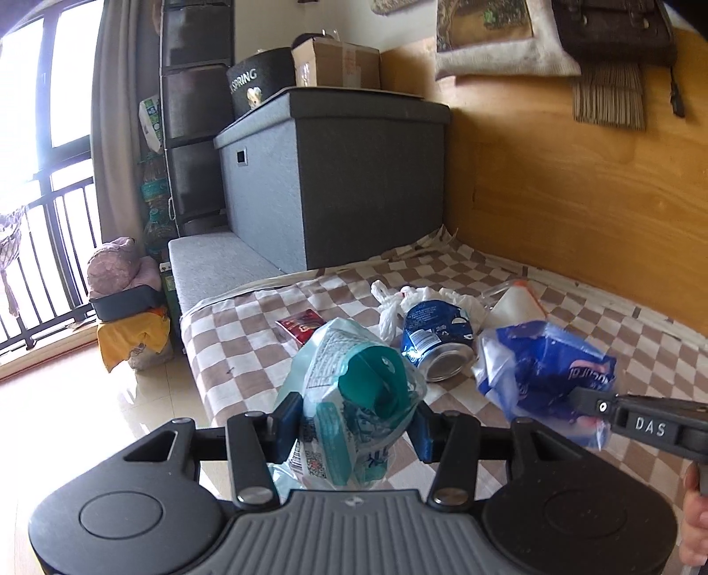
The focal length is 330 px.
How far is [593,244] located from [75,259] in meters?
2.211

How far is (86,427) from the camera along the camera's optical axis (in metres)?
0.954

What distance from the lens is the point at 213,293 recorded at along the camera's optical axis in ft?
1.994

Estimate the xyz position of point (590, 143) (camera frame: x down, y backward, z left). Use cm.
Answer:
(-30.2, -38.7, -39.8)

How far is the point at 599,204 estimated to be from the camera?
418mm

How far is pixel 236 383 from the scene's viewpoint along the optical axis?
35.3 cm

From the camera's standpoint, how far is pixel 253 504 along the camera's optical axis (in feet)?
0.191

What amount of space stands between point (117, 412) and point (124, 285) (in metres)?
0.517

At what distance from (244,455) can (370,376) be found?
0.060m

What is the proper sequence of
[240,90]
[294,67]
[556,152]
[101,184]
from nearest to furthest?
1. [556,152]
2. [294,67]
3. [240,90]
4. [101,184]

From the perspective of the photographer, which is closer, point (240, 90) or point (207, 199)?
point (240, 90)

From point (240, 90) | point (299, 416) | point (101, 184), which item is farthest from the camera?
point (101, 184)

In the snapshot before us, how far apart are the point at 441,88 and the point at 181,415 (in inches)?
50.66

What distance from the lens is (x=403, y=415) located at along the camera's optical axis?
0.122 metres

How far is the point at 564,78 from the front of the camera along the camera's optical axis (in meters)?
0.360

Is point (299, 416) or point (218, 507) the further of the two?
point (299, 416)

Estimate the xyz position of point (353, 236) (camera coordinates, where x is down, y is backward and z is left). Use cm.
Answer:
(-16.3, -61.0, 0.0)

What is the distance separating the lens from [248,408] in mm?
319

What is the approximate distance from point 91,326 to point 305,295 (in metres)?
1.735

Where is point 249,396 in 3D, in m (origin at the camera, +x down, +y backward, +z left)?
(0.078, -0.336, 0.111)

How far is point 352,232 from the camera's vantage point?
60.4 centimetres

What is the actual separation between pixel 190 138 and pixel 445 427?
1.261 metres

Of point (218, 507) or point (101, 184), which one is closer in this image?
point (218, 507)
